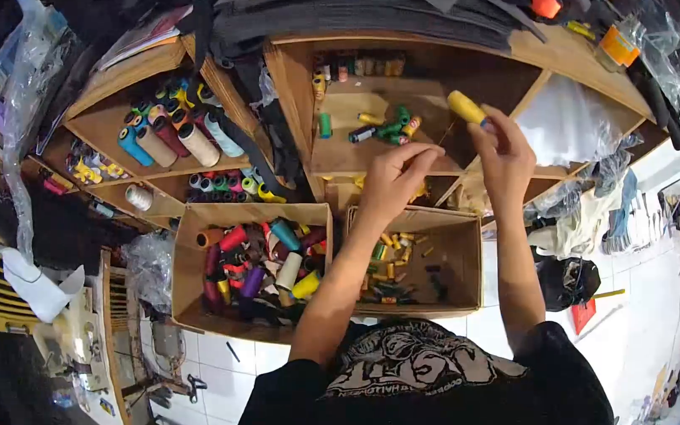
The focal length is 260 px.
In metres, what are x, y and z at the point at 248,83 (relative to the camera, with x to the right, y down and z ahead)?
(-0.128, -0.176, 0.306)

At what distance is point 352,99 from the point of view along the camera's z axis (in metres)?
0.560

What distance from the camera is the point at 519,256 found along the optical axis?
0.269 metres

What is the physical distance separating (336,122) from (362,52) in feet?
0.608

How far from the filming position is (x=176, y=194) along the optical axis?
0.712 metres

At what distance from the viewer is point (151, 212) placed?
0.909 meters

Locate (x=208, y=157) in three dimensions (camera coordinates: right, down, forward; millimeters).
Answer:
(-257, -106, 449)

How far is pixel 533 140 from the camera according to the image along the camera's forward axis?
0.358 metres

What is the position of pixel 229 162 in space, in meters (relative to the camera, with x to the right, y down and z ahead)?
(-0.236, -0.105, 0.505)

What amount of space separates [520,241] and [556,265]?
1512 mm

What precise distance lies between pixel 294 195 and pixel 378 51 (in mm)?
383

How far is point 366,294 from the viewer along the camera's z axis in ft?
2.829

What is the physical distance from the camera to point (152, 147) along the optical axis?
1.486ft

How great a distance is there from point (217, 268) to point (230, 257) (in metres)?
0.058

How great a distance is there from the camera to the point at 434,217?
675 millimetres

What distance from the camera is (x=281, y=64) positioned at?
27.5 centimetres
